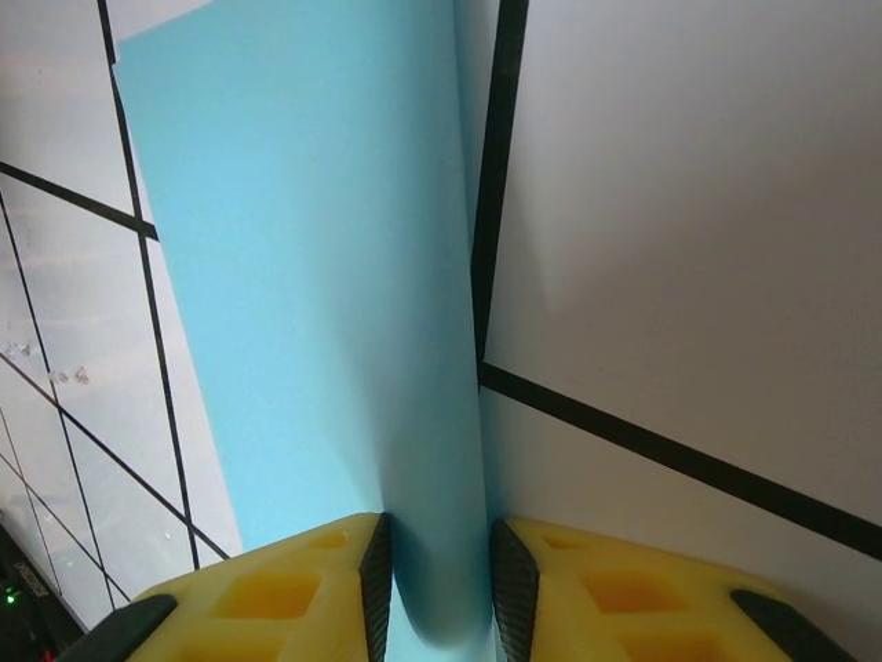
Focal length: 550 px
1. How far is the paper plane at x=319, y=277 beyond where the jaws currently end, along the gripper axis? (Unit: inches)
Around 0.9 inches forward.
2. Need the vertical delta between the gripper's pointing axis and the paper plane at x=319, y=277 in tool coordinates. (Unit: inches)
Looks like 1.5 inches up.
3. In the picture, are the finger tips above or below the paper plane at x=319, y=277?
The finger tips appear below the paper plane at x=319, y=277 in the picture.
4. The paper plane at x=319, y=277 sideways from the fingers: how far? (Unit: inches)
Just about 0.9 inches to the left.
